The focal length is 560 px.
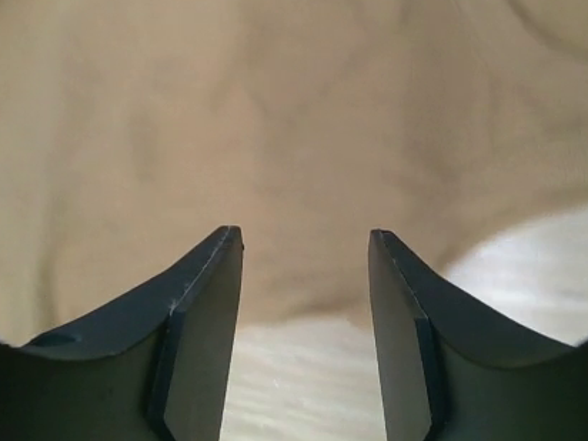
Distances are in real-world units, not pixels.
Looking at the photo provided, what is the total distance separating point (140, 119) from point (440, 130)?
0.18 m

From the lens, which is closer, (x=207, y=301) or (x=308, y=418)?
(x=207, y=301)

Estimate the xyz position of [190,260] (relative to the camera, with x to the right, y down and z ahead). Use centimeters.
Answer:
(-2.1, 0.8, 11.6)

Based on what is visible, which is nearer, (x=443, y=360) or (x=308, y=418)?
(x=443, y=360)

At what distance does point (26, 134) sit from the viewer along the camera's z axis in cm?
38.1

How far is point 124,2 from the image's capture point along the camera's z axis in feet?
1.06

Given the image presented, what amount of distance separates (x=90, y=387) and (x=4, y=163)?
1.290ft

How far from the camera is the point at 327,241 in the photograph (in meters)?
0.30

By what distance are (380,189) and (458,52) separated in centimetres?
7.7

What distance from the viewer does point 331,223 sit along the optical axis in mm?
299

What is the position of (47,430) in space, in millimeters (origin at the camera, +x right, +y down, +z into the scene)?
(-22, 19, 53)

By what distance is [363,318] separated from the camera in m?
0.30

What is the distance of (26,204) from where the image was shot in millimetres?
396

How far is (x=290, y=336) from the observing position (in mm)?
327

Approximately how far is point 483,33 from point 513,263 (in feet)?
0.35

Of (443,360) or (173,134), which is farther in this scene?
(173,134)

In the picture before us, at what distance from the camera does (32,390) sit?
0.161 ft

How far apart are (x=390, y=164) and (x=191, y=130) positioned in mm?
119

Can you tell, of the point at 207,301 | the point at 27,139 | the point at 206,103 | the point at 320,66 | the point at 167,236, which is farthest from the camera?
the point at 27,139

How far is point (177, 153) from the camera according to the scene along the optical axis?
33.1 centimetres

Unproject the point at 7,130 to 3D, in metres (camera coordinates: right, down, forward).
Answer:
(-0.198, -0.063, 0.388)

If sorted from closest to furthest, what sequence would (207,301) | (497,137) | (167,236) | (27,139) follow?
1. (207,301)
2. (497,137)
3. (167,236)
4. (27,139)

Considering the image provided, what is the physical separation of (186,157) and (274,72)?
0.08 m
